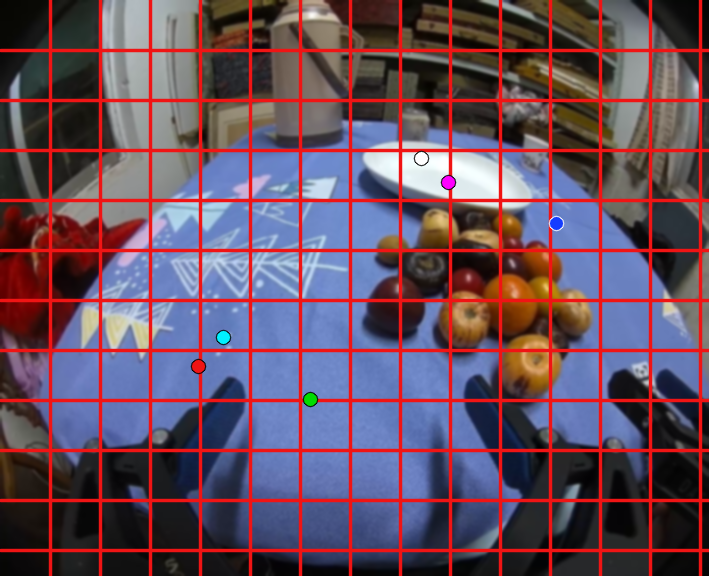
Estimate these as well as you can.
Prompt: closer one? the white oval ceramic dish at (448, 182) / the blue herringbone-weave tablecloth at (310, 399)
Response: the blue herringbone-weave tablecloth

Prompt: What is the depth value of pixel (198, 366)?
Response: 17 cm

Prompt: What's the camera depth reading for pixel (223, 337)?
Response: 19 cm

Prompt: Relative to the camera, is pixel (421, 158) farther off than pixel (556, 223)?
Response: yep

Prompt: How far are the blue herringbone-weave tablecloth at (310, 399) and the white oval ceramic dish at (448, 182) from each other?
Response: 37 cm

